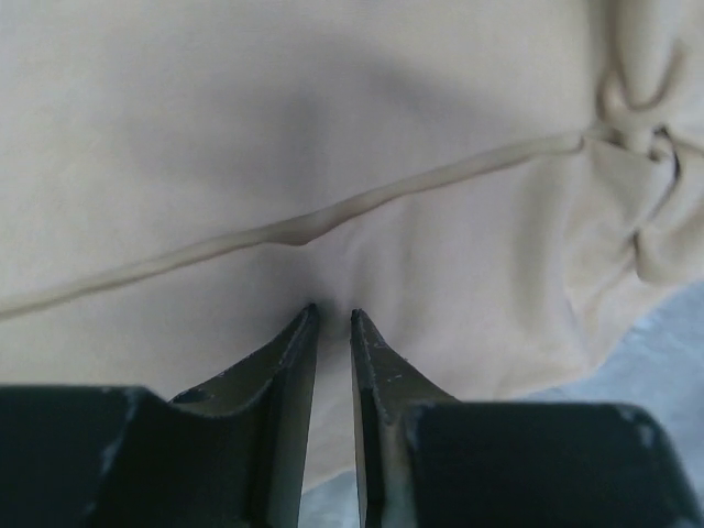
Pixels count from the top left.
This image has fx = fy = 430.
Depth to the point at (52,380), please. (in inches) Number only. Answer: 5.0
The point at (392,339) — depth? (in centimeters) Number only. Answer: 17.4
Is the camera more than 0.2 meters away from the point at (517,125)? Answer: nope
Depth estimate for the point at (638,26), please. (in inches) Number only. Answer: 6.1
